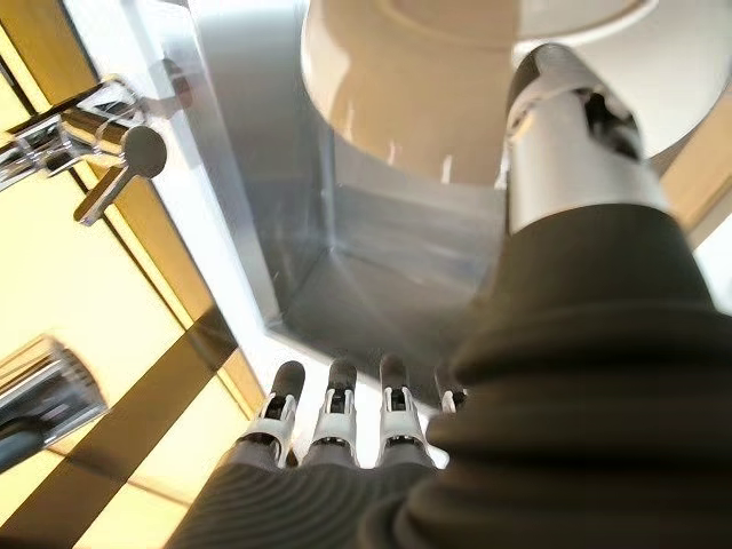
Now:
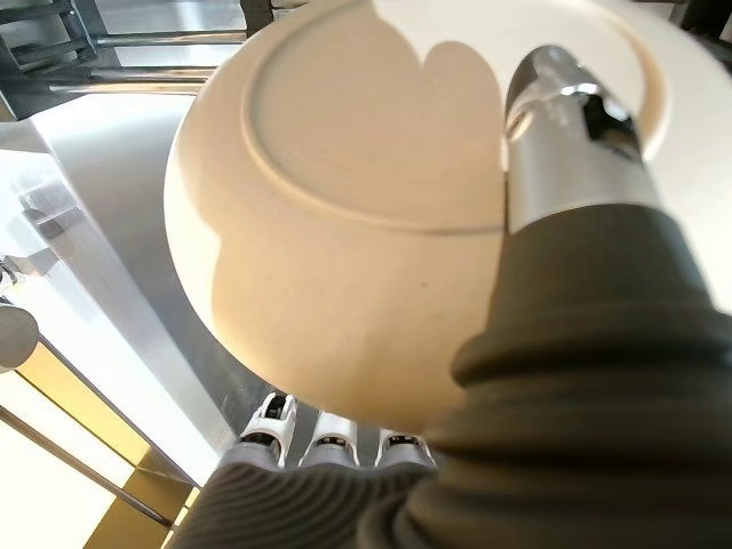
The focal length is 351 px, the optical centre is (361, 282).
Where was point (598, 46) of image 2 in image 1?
out of view
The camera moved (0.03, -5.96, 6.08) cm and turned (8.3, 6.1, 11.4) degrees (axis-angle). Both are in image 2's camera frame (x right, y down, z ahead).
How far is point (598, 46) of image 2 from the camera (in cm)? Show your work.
Match in image 1: out of view, so can't triangulate
Depth ~ 11.5 cm
